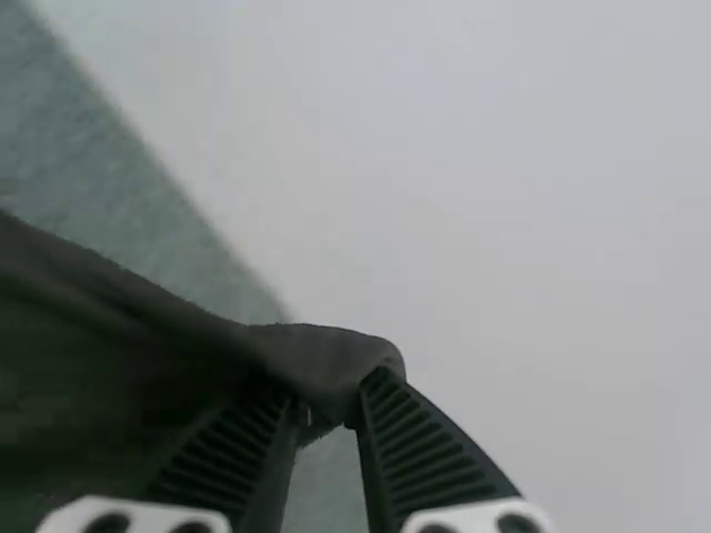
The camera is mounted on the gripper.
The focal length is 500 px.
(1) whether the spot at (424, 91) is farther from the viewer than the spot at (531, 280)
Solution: no
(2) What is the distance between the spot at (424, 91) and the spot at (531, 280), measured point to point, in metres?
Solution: 0.134 m
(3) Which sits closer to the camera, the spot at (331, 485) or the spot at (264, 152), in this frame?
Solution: the spot at (264, 152)
